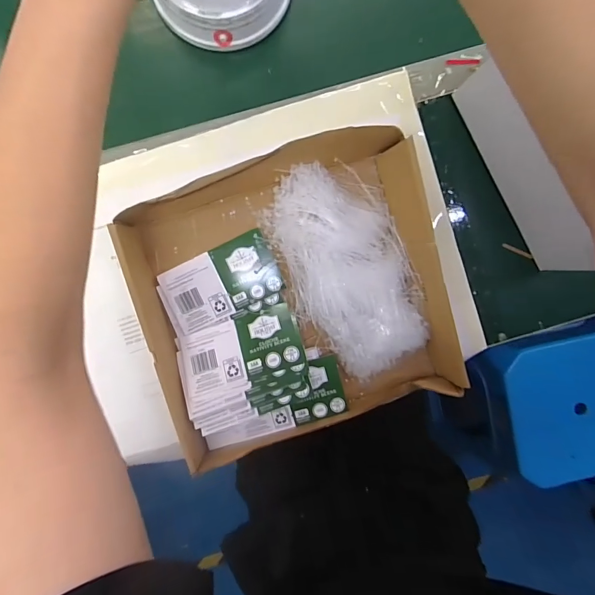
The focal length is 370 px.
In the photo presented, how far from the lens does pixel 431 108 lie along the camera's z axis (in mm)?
417

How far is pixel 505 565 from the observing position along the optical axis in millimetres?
853

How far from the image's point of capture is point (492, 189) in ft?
1.42

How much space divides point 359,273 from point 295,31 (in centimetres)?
30.5

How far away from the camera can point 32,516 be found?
0.17m

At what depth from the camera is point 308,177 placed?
387 mm

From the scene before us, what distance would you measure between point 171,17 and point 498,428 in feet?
2.85

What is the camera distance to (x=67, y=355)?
0.21 m

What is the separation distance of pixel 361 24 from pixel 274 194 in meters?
0.23

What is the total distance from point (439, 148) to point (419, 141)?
0.078 ft

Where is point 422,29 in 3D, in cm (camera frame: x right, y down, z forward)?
(14.0, -30.0, 41.0)

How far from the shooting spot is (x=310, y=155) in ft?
1.27

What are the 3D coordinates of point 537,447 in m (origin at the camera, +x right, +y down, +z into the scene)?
(0.445, 0.279, 0.682)

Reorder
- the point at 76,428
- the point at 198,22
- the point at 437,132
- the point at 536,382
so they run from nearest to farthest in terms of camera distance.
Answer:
1. the point at 76,428
2. the point at 198,22
3. the point at 437,132
4. the point at 536,382

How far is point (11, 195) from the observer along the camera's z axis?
0.598 feet

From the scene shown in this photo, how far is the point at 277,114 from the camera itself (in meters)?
0.40

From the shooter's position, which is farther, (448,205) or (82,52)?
(448,205)

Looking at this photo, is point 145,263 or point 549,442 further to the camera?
point 549,442

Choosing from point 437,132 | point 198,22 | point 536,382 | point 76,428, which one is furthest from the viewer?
point 536,382

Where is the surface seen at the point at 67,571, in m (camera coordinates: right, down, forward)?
(-0.106, 0.126, 0.169)

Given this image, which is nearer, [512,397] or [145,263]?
[145,263]

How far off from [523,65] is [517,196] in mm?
227

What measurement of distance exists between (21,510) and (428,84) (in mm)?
502
